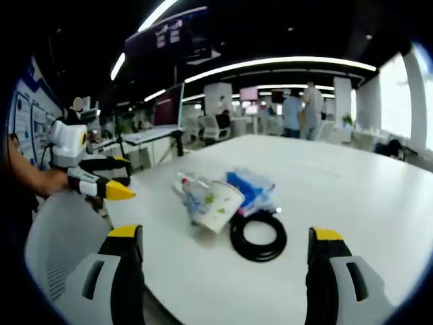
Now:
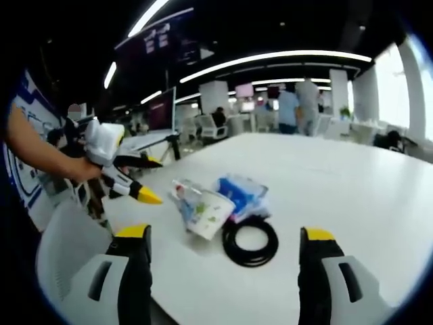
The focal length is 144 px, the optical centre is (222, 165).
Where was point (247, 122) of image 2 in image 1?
[249, 126]
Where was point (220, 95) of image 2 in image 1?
[224, 97]
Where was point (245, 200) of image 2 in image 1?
[254, 194]
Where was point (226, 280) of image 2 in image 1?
[234, 275]
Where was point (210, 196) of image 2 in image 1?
[220, 186]
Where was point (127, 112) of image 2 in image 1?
[130, 109]
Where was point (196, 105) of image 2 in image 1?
[199, 106]
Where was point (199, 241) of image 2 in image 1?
[206, 234]
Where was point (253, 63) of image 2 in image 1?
[259, 67]
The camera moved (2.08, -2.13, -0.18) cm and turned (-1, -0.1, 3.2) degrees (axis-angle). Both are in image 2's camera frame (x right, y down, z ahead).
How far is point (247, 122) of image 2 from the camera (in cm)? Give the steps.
Match in image 1: (249, 126)
Lens distortion: small
Without the rotation = (249, 126) rotated by (1, 0.1, -3.2) degrees = (247, 122)
Parallax in x = 247 - 247 = 0 px, too small to triangulate
Depth ≈ 385.6 cm
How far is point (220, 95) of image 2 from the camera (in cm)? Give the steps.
Match in image 1: (224, 97)
Lens distortion: too large to triangulate
Depth ≈ 545.1 cm
